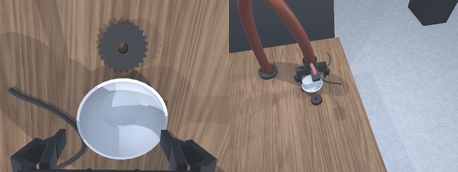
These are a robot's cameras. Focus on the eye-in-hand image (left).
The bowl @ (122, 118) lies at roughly 0.203 m from the camera.
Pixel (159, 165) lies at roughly 0.232 m from the camera.
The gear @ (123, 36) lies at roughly 0.162 m from the camera.
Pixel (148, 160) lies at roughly 0.229 m from the camera.
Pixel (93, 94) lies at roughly 0.175 m from the camera.
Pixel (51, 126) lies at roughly 0.209 m from the camera.
